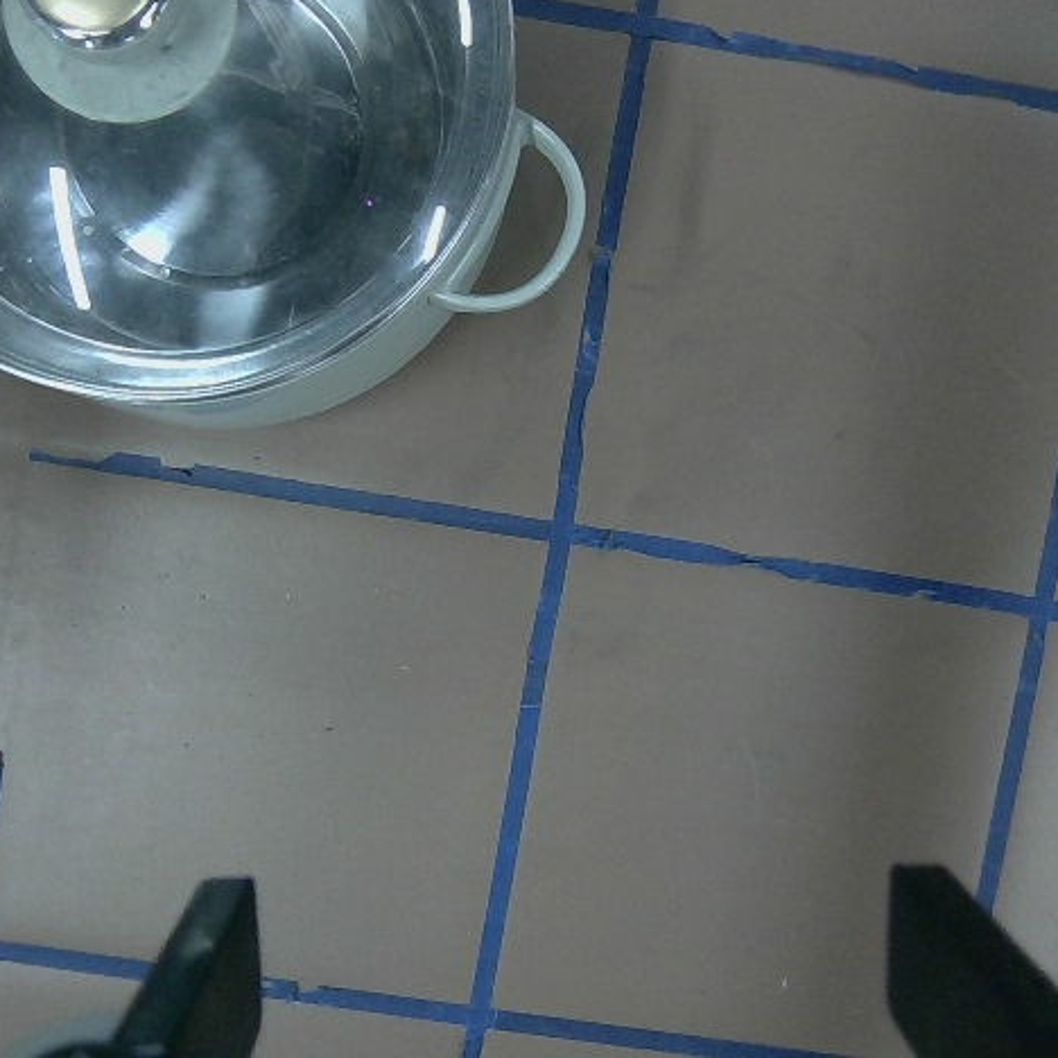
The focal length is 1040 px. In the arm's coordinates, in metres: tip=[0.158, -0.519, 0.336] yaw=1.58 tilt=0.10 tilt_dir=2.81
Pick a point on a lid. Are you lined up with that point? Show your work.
Lid: at (145, 186)
Going straight down, the gripper lands at: (494, 639)
Offset right in the picture ≈ -0.133 m
Offset up in the picture ≈ 0.188 m
Picture right, in the arm's axes = (cos(yaw), sin(yaw)) = (cos(1.58), sin(1.58)) = (-0.009, 1.000)
Picture up, in the arm's axes = (-sin(yaw), cos(yaw)) = (-1.000, -0.009)
Move = offset right × picture right + offset up × picture up = -0.133 × (-0.009, 1.000) + 0.188 × (-1.000, -0.009) = (-0.187, -0.135) m
New position = tip + move = (0.158, -0.519) + (-0.187, -0.135) = (-0.029, -0.654) m
Distance to move = √((-0.187)² + (-0.135)²) = 0.231 m
Lined up (within 0.02 m)? 0.231 ≥ 0.02, so no
